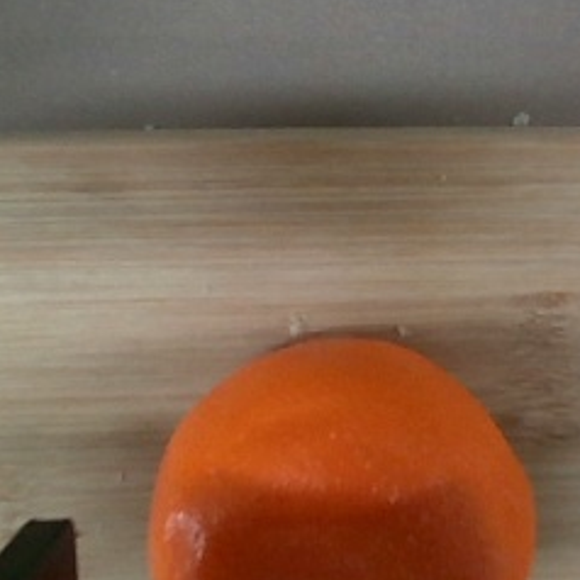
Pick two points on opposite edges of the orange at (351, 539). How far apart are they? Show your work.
Actual size ≈ 7.1 cm
Edges: (149, 539), (534, 539)
Apparent size = 534 - 149 = 385 px
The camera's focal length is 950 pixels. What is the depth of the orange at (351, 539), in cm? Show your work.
Depth = focal length × actual size / apparent size = 950 × 7.1 / 385 = 17.5 cm
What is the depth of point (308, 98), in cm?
21.1
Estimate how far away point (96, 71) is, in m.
0.21
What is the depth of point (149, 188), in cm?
20.1
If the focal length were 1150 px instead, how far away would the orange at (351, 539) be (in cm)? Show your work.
Depth = focal length × actual size / apparent size = 1150 × 7.1 / 385 = 21.2 cm
